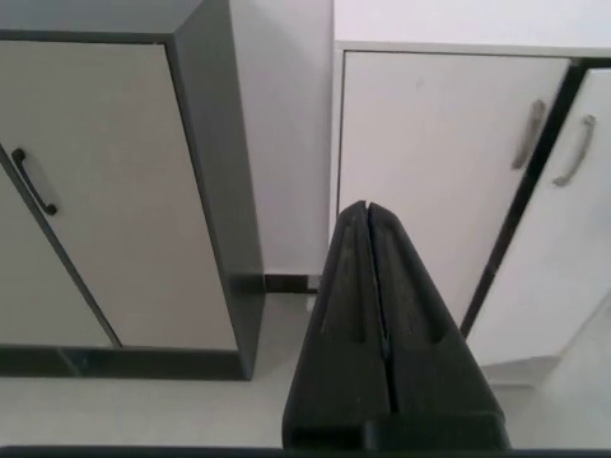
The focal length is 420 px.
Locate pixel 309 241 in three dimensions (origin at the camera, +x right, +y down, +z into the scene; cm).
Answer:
(0.8, 2.7, 92.1)

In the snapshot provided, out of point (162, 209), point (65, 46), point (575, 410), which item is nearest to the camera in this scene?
point (65, 46)

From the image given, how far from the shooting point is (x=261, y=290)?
3.175 ft

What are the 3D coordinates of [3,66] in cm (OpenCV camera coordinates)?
(-29.6, -15.9, 43.4)

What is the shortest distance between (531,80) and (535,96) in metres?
0.02

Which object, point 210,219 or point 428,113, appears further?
point 210,219

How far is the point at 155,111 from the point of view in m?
0.45

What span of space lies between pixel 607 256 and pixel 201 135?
1.845 feet

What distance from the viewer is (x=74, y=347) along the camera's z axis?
81.7 centimetres

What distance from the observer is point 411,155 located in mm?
468

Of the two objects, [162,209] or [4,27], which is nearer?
[4,27]

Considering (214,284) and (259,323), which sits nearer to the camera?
(214,284)

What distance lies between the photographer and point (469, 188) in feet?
1.63

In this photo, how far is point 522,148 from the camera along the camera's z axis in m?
0.45

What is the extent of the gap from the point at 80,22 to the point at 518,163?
1.569ft

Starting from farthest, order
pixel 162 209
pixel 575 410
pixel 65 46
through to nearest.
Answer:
pixel 575 410 > pixel 162 209 > pixel 65 46

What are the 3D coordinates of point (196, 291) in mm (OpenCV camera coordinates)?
(-168, 97, 661)

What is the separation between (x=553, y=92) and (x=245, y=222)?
1.684ft

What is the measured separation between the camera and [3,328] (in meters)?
0.78

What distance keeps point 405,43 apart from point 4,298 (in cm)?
72.1

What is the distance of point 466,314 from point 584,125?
356 millimetres

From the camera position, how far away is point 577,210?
0.51 metres

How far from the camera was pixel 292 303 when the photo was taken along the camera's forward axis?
3.292 feet
